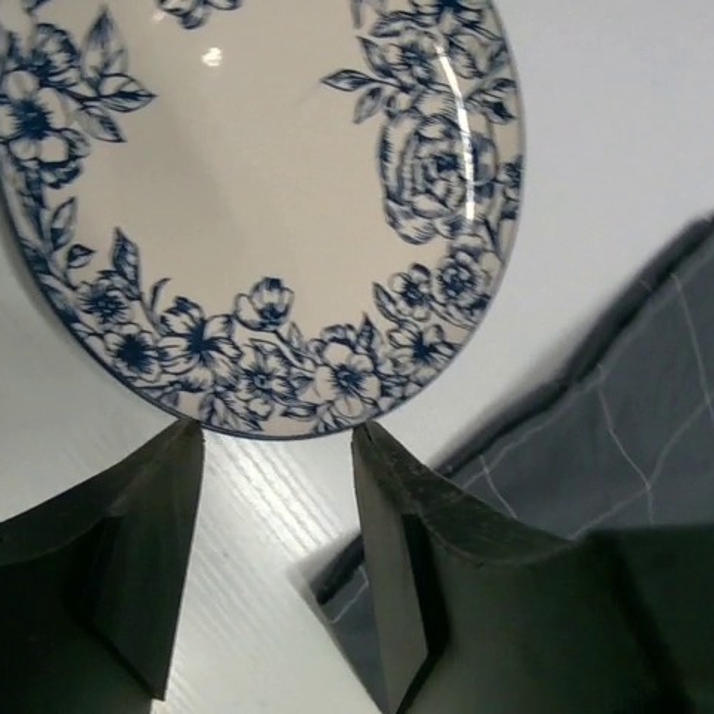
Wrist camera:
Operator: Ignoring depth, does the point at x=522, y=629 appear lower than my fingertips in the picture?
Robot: Yes.
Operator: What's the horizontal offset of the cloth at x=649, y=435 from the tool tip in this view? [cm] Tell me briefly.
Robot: 23.0 cm to the right, approximately.
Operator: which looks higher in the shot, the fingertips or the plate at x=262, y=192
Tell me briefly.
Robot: In the shot, the plate at x=262, y=192 appears higher than the fingertips.
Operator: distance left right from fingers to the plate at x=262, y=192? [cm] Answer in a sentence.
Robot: I'd say 0.8 cm to the left.
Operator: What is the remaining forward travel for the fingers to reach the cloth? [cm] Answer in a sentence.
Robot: That'd be 11.6 cm.
